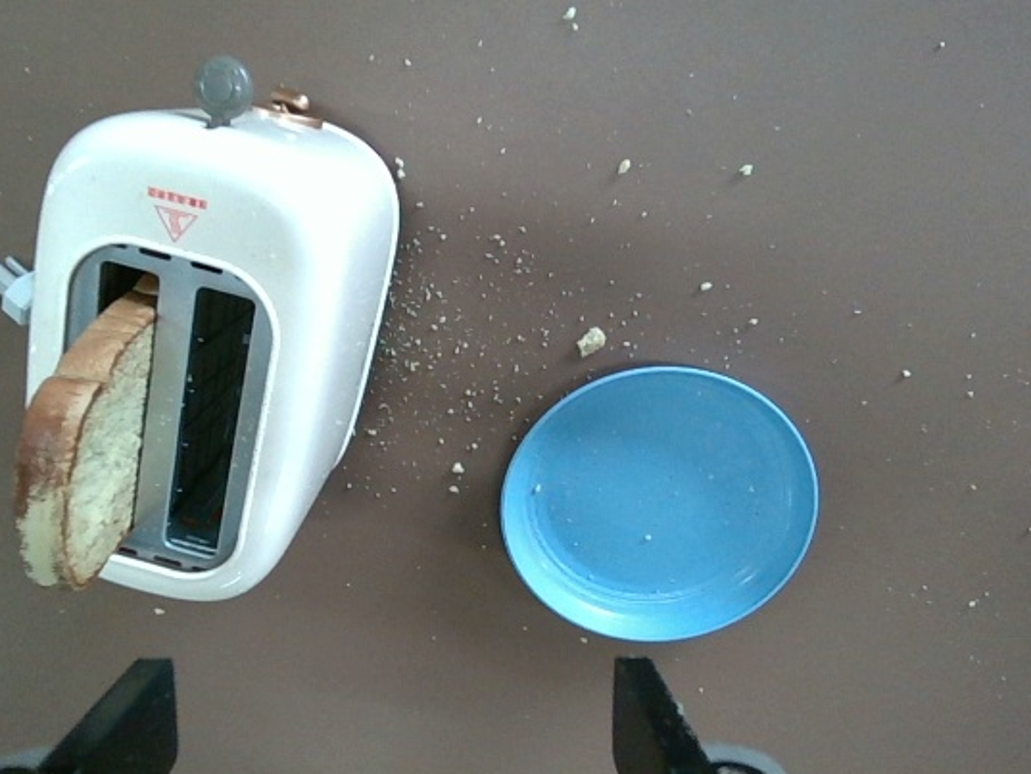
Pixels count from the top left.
1. If this photo were cut into a left photo and a right photo, which one, right or left, would the white two-slot toaster mostly fit into? Format: JSON
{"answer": "left"}
2. If the white two-slot toaster swapped spots with whatever lies at the centre of the frame, would the centre item head left or right? Format: JSON
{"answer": "left"}
